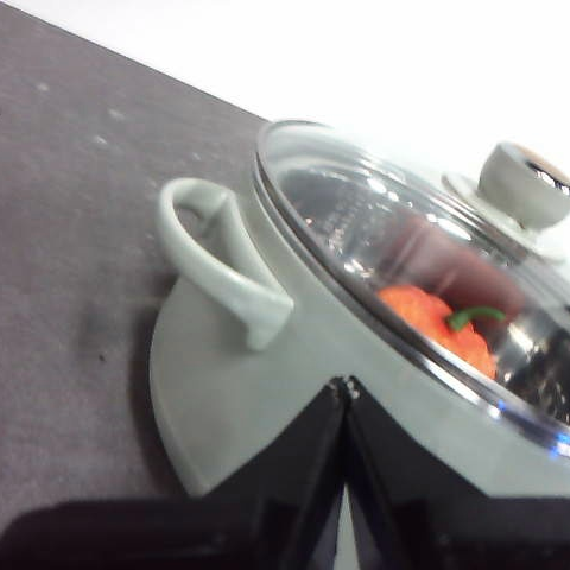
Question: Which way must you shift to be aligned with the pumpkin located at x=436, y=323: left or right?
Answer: Right

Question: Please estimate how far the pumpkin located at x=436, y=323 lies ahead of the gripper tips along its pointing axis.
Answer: 148 millimeters

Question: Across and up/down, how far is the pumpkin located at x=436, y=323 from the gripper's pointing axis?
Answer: Right by 50 millimeters, down by 49 millimeters

